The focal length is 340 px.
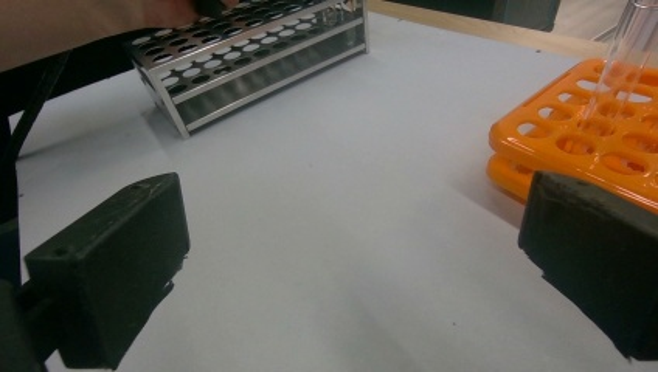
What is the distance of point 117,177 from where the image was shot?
30.1cm

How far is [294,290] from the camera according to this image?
19.5cm

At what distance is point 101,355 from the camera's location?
0.195 ft

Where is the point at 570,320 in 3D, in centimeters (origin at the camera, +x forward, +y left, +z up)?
(16.2, -11.7, -6.5)

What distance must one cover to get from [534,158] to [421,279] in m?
0.092

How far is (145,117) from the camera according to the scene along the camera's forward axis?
0.375m

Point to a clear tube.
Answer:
[619, 70]

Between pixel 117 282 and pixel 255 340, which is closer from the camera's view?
pixel 117 282

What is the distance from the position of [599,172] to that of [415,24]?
0.371 metres

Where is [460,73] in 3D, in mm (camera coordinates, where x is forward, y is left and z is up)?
(349, -137, 117)

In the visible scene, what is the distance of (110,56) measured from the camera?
0.496m

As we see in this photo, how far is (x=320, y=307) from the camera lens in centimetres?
18.5

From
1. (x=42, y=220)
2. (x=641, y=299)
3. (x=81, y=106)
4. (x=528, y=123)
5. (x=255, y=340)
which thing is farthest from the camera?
(x=81, y=106)

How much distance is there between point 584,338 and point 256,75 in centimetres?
33.2

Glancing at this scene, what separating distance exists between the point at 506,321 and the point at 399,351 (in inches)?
2.18

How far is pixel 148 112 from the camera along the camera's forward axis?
38.2cm

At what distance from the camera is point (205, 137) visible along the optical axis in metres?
0.328

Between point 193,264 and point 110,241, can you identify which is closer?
point 110,241
